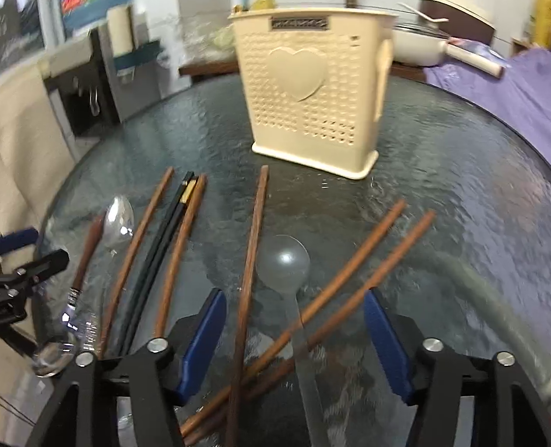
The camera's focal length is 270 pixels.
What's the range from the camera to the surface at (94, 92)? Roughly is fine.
695 mm
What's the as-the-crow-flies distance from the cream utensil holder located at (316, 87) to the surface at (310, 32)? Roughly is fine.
50 mm
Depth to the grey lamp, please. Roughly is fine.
Can't see any grey lamp
